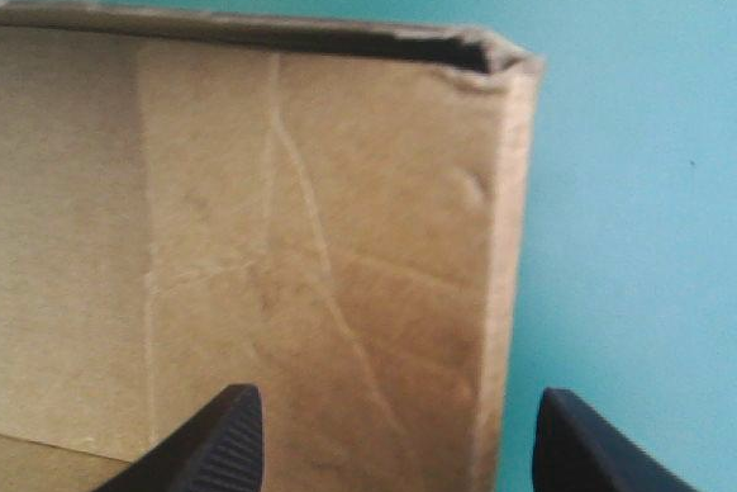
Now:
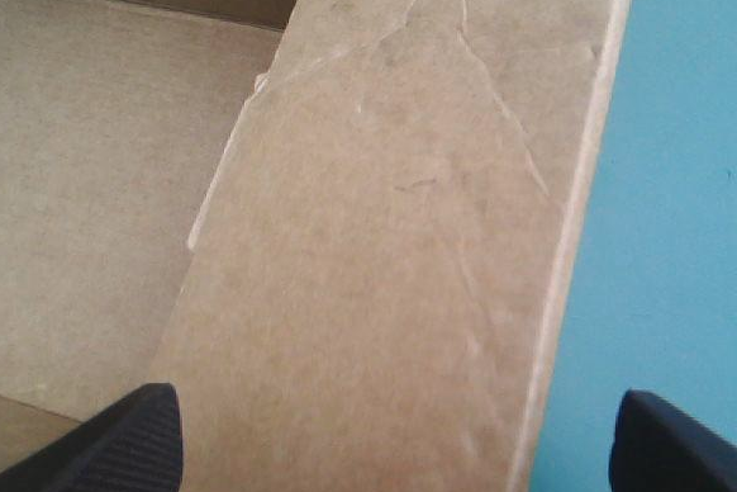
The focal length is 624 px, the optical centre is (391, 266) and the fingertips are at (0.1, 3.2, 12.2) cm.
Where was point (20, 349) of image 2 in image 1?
[58, 410]
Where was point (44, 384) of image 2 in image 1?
[91, 437]
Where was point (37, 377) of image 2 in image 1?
[83, 431]
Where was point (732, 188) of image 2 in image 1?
[697, 176]
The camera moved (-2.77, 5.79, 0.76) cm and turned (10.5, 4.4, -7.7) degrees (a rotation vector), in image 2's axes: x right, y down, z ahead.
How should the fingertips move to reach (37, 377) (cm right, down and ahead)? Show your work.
Same point in image 1: (83, 431)
Lens distortion: small
Corrected for the turn = (83, 431) rotated by (-10.5, -4.4, 7.7) degrees = (-32, 519)
Parallax in y = 519 - 377 = 142 px
Pixels from centre = 519 - 266 = 253 px
Depth = (focal length * move down - pixels from centre * move ahead) / parallax = (624 * 5.79 - 253 * 0.76) / 142 = (3612.96 - 192.28) / 142 = 3420.68 / 142 = 24.1 cm
Right of the camera ≈ -13.5 cm
Down from the camera ≈ 4.2 cm
From the fingertips = (right, down, depth) - fingertips = (-13.5, 4.2, 24.1) - (0.1, 3.2, 12.2) = (-13.6, 1.0, 11.9) cm
Between the fingers? no
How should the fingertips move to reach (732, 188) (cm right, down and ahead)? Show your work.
Same point in image 1: (697, 176)
Lens distortion: small
Corrected for the turn = (697, 176) rotated by (-10.5, -4.4, 7.7) degrees = (640, 329)
Parallax in y = 329 - 188 = 141 px
Pixels from centre = 329 - 266 = 63 px
Depth = (focal length * move down - pixels from centre * move ahead) / parallax = (624 * 5.79 - 63 * 0.76) / 141 = (3612.96 - 47.88) / 141 = 3565.08 / 141 = 25.3 cm
Right of the camera ≈ 13.7 cm
Down from the camera ≈ -3.1 cm
From the fingertips = (right, down, depth) - fingertips = (13.7, -3.1, 25.3) - (0.1, 3.2, 12.2) = (13.6, -6.3, 13.1) cm
Between the fingers? no
